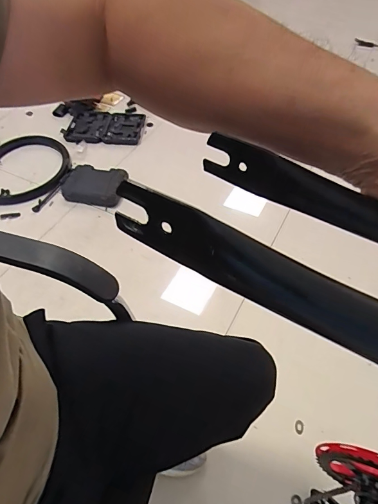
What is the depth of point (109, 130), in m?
1.790
